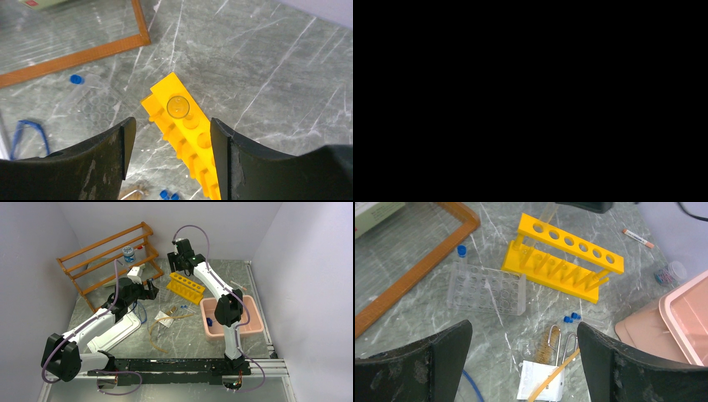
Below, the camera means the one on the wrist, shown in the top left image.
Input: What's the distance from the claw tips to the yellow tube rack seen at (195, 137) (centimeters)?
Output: Around 9.8 centimeters.
